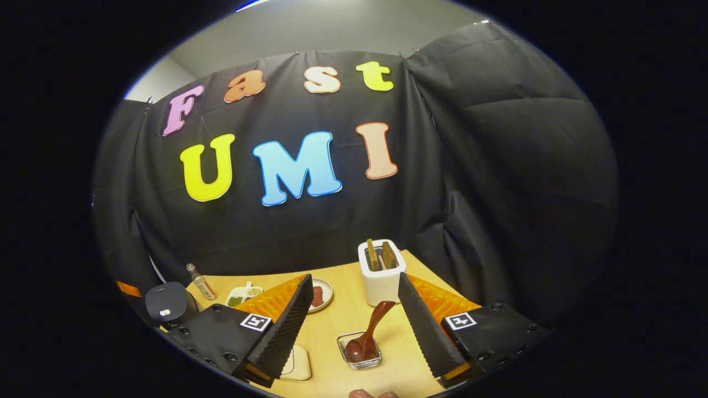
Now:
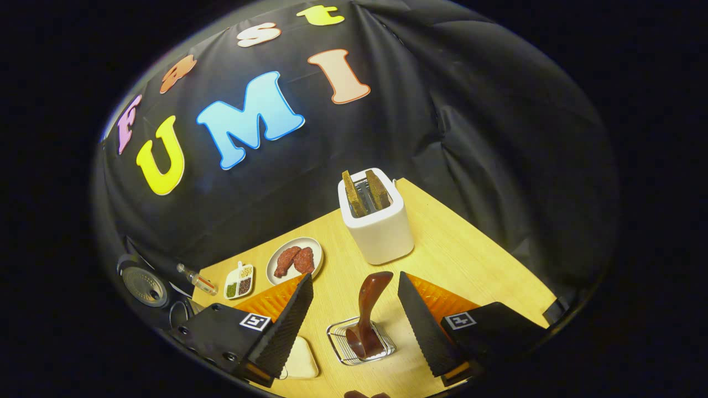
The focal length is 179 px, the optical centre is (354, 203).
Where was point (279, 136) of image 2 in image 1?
[318, 194]
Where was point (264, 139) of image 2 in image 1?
[306, 193]
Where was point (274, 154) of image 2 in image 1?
[309, 207]
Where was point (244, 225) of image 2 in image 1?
[261, 255]
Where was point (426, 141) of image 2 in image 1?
[431, 222]
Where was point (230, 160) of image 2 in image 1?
[272, 199]
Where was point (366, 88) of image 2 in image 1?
[394, 168]
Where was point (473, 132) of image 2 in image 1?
[472, 216]
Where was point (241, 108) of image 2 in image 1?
[294, 158]
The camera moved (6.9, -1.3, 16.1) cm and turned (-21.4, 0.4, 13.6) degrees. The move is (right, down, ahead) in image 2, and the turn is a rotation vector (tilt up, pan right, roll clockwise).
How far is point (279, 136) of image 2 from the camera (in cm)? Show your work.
Match in image 1: (318, 194)
Lens distortion: too large to triangulate
Depth by eye ≈ 59.2 cm
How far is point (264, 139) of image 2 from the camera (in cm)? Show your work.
Match in image 1: (306, 193)
Lens distortion: too large to triangulate
Depth by eye ≈ 57.6 cm
